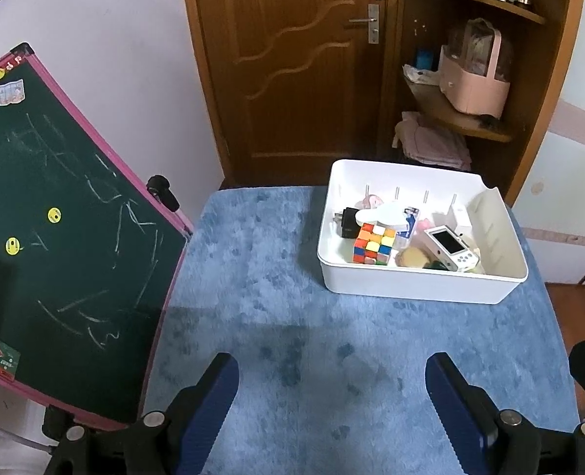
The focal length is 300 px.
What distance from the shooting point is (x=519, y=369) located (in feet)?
1.001

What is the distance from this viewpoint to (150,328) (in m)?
0.561

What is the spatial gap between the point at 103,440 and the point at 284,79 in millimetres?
1399

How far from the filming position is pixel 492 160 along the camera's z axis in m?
0.824

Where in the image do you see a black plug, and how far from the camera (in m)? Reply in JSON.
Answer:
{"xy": [349, 223], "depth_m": 0.496}

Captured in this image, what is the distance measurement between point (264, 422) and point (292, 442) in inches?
1.69

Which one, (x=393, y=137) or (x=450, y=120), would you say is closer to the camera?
(x=450, y=120)

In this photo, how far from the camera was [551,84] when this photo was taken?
1.532 feet

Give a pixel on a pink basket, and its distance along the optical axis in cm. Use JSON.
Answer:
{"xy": [475, 79], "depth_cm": 66.8}

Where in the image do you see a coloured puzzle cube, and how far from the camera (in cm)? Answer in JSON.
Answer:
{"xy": [373, 244], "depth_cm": 42.2}

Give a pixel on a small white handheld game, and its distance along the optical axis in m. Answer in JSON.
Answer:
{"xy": [451, 248], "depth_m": 0.401}

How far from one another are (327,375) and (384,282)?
14.4cm

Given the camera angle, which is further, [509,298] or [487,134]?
[487,134]

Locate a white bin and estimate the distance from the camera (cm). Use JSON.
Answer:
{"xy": [419, 289], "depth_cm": 38.5}

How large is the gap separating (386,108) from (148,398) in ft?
4.424

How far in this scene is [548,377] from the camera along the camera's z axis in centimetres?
28.3

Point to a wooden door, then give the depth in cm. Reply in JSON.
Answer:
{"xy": [294, 59], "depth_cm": 114.9}

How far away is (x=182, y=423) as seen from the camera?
7.0 centimetres

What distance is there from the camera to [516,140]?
66.8 centimetres

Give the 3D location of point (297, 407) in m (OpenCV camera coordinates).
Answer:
(0.001, 0.207, 0.327)

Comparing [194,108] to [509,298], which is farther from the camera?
[194,108]

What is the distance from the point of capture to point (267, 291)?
17.69 inches

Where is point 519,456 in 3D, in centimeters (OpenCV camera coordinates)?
(5.5, 5.2, 4.3)
